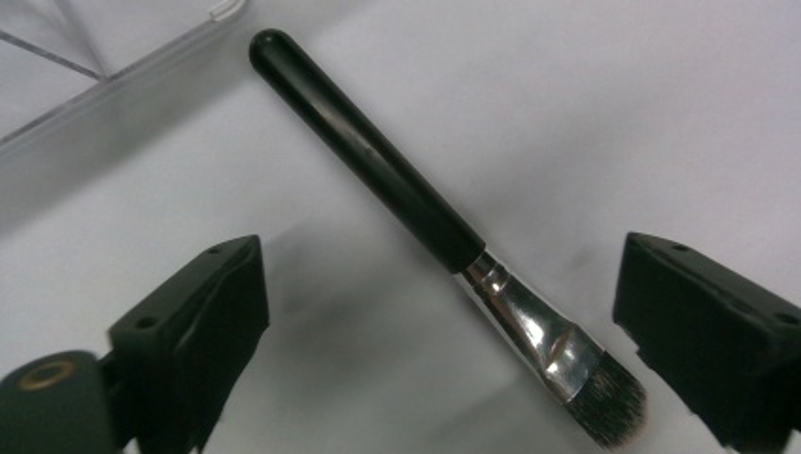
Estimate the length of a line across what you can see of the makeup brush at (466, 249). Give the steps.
Actual span ≈ 13.8 cm
Opposite edges: (265, 30), (635, 432)
Span in the image = √((635 - 265)² + (432 - 30)²) = 546 px
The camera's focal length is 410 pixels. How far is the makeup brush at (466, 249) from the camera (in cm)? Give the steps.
Distance = focal length · actual span / span in the image = 410 · 13.8 / 546 = 10.4 cm
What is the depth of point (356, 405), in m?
0.11
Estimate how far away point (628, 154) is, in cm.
11.2
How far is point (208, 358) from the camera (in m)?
0.07
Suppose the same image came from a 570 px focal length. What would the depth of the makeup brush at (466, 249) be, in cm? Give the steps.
Distance = focal length · actual span / span in the image = 570 · 13.8 / 546 = 14.4 cm
